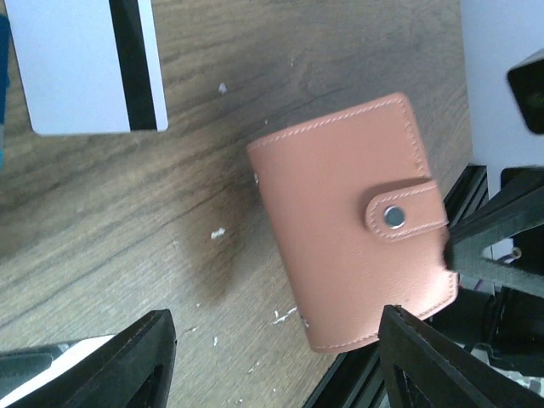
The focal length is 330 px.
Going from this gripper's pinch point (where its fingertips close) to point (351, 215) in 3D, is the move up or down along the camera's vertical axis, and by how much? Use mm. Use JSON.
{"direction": "up", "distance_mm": 31}

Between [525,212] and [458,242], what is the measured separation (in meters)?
0.03

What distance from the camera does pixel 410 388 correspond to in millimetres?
79

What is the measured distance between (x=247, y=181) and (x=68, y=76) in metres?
0.10

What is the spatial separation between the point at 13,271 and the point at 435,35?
450mm

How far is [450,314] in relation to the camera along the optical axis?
35.4 centimetres

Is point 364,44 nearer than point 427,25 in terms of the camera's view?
Yes

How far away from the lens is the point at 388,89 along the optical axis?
311 millimetres

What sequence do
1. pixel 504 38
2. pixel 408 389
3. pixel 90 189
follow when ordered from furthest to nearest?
pixel 504 38
pixel 90 189
pixel 408 389

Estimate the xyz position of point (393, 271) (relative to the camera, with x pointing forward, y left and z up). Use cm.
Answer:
(15.2, -5.4, -2.9)

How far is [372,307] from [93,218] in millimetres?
127

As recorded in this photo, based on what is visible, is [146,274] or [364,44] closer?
[146,274]

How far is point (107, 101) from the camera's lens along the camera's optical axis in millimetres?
138

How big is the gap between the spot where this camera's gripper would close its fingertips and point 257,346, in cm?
12.5

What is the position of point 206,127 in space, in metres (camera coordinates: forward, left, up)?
(0.173, 0.036, 0.041)

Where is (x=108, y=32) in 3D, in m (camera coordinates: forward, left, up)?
(0.136, 0.069, 0.072)

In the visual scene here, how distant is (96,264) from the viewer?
13.8 centimetres

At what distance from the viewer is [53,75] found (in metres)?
0.12

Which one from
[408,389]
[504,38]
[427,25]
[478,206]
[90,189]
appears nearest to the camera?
[408,389]

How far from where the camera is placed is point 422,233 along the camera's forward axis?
15.2 cm

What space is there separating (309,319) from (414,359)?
8.6 centimetres

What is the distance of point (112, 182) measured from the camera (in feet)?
0.46

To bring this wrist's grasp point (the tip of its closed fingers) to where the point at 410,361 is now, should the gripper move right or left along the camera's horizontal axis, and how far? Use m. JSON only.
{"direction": "right", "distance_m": 0.030}

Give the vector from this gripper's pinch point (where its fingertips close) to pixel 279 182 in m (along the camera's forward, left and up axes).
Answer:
(0.053, -0.001, 0.046)

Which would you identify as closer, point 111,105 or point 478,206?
point 111,105

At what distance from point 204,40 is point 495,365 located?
384mm

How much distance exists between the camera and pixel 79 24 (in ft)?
0.42
